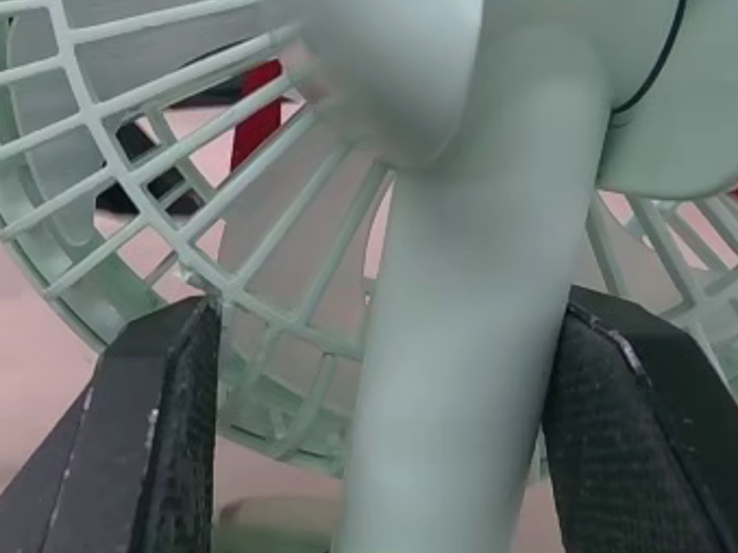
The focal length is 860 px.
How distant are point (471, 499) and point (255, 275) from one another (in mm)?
34

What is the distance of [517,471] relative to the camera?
89 mm

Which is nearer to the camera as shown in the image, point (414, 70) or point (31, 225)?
point (414, 70)

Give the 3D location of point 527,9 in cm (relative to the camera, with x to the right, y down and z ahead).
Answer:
(1.3, -2.3, 7.2)

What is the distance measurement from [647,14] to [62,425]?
5.9 centimetres

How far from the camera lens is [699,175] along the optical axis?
0.071 metres

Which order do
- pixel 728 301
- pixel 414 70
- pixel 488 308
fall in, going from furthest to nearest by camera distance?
pixel 728 301 → pixel 488 308 → pixel 414 70

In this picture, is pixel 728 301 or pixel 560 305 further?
pixel 728 301

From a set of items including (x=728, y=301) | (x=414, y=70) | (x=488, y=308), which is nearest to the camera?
(x=414, y=70)

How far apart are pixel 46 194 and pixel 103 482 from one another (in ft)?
0.148

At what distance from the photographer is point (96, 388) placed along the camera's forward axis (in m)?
0.072

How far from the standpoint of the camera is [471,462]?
85 mm

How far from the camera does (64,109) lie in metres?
0.094

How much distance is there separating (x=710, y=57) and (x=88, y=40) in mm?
61

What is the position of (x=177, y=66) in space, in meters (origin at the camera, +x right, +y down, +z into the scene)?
(-0.022, -0.024, 0.096)

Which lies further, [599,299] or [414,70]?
[599,299]

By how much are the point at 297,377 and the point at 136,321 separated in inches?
0.96

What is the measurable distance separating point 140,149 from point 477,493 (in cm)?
5.6

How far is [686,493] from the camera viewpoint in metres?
0.065

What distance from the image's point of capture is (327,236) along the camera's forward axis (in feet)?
0.318

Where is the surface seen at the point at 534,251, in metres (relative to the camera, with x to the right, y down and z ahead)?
(0.015, -0.002, 0.079)

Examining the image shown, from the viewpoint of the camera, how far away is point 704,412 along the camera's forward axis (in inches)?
2.76

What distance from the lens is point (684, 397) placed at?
0.071 meters
